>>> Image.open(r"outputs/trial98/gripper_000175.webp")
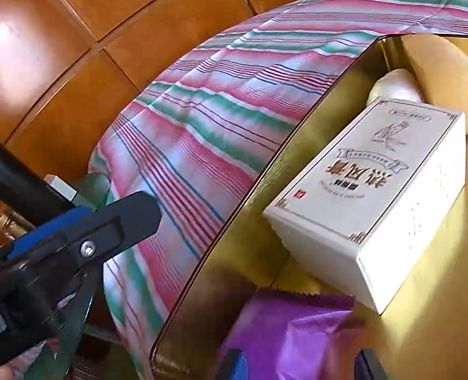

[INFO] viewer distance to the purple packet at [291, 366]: 4.3 inches
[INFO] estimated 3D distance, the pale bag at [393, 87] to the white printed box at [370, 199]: 4.3 inches
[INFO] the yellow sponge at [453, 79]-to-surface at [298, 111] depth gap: 5.5 inches
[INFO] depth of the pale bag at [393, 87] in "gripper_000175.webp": 7.0 inches
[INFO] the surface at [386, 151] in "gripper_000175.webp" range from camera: 4.9 inches
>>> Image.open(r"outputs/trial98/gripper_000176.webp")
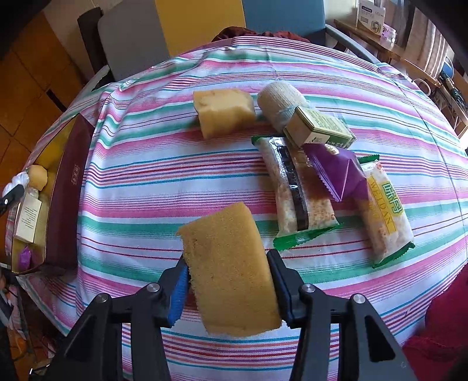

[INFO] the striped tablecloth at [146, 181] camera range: 7.2 inches
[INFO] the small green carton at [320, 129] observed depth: 4.8 inches
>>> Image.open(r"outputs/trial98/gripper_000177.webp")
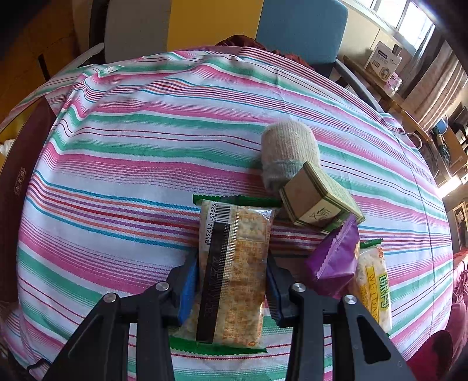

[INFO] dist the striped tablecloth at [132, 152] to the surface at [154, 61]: 8.0 inches
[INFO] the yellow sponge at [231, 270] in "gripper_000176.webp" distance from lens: 3.5 inches
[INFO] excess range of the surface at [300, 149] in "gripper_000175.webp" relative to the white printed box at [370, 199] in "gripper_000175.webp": 2.3 inches
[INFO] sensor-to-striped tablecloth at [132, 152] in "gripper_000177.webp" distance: 5.7 inches
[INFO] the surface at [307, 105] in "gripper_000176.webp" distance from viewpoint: 6.0 inches
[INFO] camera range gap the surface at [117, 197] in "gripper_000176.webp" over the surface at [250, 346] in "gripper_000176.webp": 2.8 inches
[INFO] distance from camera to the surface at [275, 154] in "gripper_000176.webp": 5.8 inches
